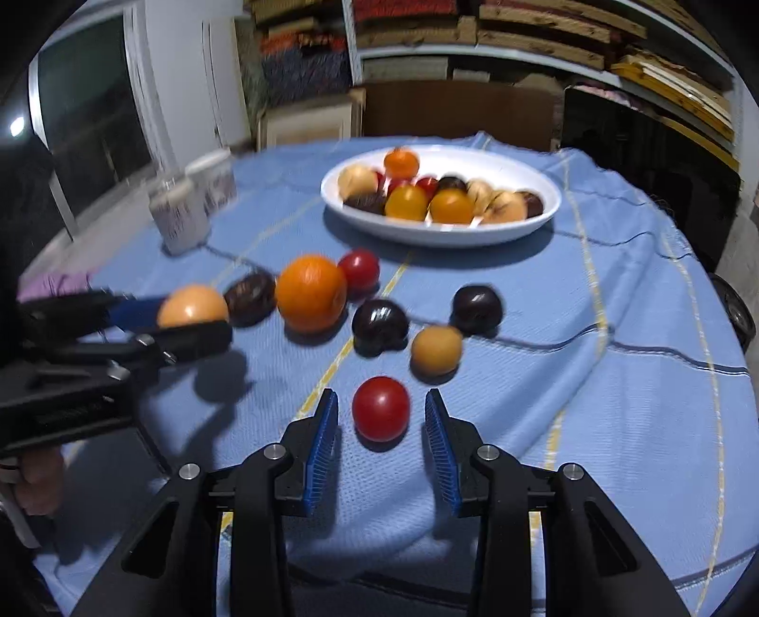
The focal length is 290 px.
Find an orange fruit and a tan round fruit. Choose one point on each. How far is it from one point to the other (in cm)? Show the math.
Orange fruit: at (312, 288), depth: about 16.0 cm
Tan round fruit: at (439, 345), depth: about 14.6 cm
Difference in the image plane: about 7.5 cm
Depth difference = 16.0 - 14.6 = 1.4 cm
Straight-line distance = sqrt(difference in the image plane^2 + depth difference^2) = sqrt(7.5^2 + 1.4^2) = 7.6 cm
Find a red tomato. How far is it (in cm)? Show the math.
Position in the image: (380, 399)
Opposite edges: (380, 376), (380, 442)
Size in pixels = 442 - 376 = 66 px
True size: about 2.8 cm
Depth = focal length * true size / size in pixels = 290 * 2.8 / 66 = 12.3 cm
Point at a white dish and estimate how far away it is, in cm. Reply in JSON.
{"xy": [439, 161], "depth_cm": 35.4}
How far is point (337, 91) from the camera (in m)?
1.11
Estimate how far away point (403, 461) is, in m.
0.13
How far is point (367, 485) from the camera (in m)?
0.12
